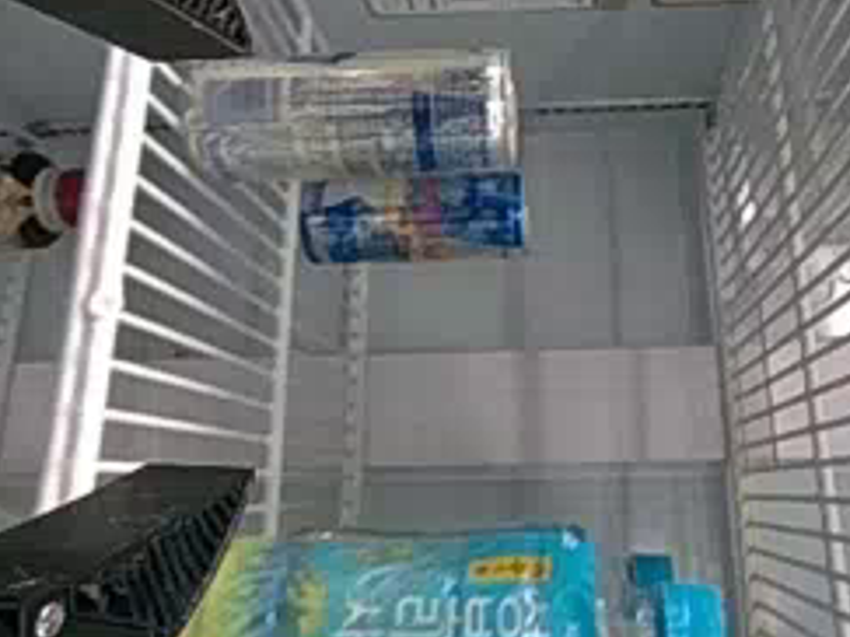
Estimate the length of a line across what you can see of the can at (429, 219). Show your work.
Actual span: about 13.0 cm
Edges: (301, 226), (525, 214)
Span in the image = sqrt((525 - 301)^2 + (226 - 214)^2) = 224 px
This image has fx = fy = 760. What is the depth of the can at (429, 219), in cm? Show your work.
Depth = focal length * actual span / span in the image = 760 * 13.0 / 224 = 44.1 cm
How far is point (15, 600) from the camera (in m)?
0.11
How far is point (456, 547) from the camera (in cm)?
28.1
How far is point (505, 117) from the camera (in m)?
0.31
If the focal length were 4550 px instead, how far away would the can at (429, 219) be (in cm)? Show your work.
Depth = focal length * actual span / span in the image = 4550 * 13.0 / 224 = 264.1 cm
